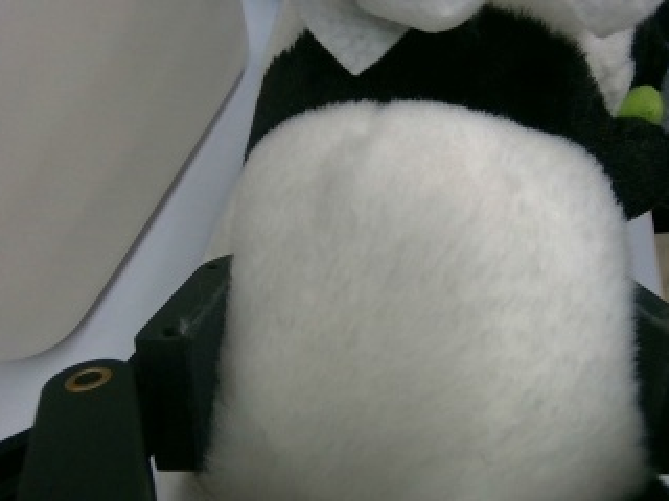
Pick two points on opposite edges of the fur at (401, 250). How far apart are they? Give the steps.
Real size ≈ 7.3 cm
Opposite edges: (233, 250), (624, 250)
Size in pixels = 624 - 233 = 391 px
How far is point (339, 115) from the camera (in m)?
0.089
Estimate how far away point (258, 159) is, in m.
0.093
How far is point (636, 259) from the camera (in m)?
0.248
